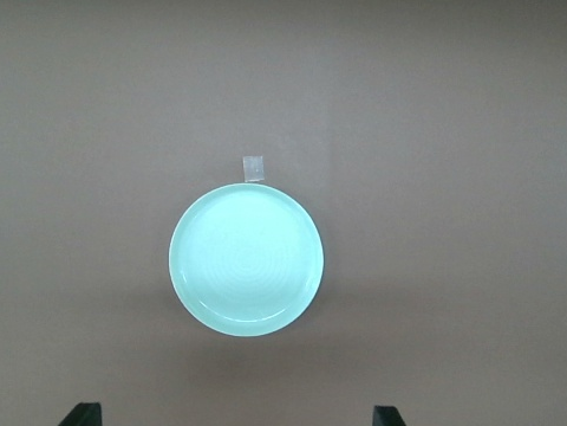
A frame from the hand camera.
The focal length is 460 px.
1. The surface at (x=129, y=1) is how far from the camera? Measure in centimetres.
roughly 55.6 cm
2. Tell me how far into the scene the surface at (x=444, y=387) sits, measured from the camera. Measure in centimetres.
roughly 57.6 cm
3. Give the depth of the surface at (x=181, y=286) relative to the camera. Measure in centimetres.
roughly 55.1 cm
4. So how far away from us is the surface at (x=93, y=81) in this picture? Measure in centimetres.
roughly 55.6 cm
